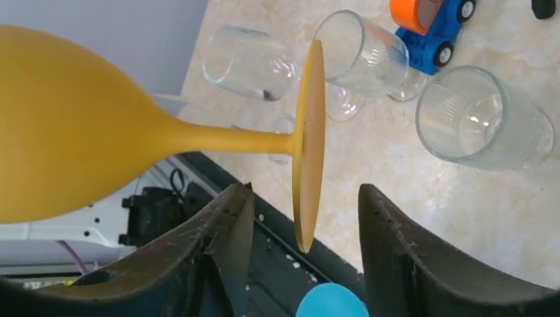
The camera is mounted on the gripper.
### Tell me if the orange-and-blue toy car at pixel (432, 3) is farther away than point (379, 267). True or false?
True.

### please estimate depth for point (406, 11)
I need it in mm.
380 millimeters.

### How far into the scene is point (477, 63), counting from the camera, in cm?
39.7 centimeters.

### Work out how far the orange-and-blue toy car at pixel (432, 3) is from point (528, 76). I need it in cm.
10.8 centimeters.

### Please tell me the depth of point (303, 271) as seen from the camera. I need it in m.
0.543 meters.

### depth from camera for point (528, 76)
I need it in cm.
36.0 centimeters.

